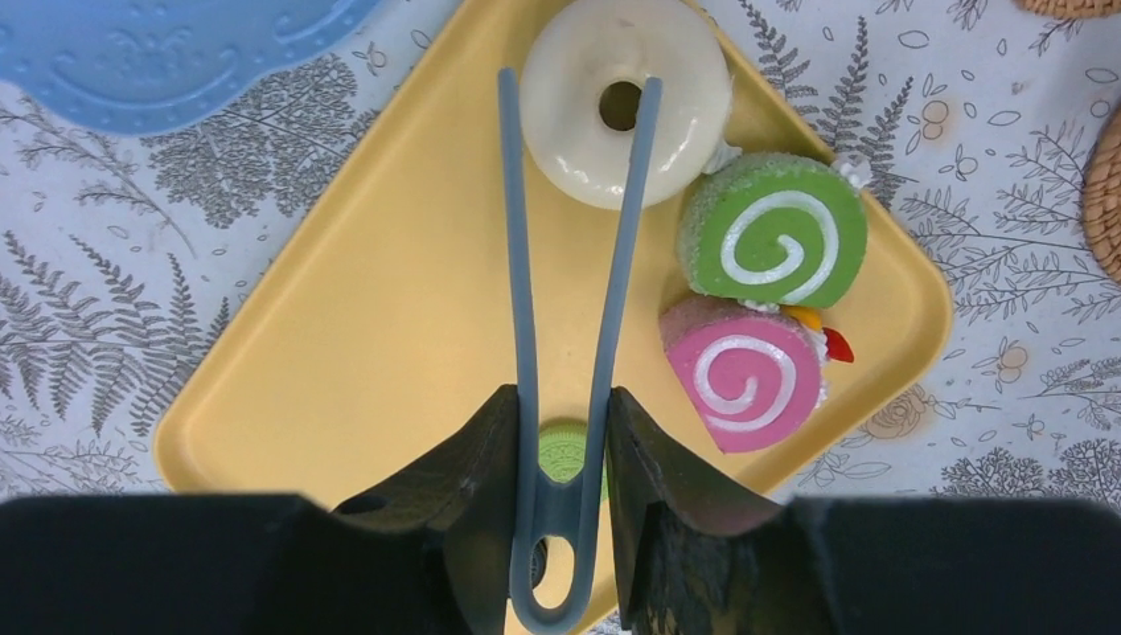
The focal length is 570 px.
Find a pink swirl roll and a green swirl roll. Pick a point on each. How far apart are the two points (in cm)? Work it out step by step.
Pink swirl roll: at (743, 373), depth: about 20.7 cm
Green swirl roll: at (773, 228), depth: about 18.7 cm
Gap across the image: about 5.0 cm
Depth gap = 20.7 - 18.7 = 2.0 cm
Straight-line distance = sqrt(gap across the image^2 + depth gap^2) = sqrt(5.0^2 + 2.0^2) = 5.4 cm
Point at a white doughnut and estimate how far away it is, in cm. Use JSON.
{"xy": [569, 93], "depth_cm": 18.4}
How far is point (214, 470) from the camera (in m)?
0.279
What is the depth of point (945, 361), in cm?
23.9
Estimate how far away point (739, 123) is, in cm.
20.7
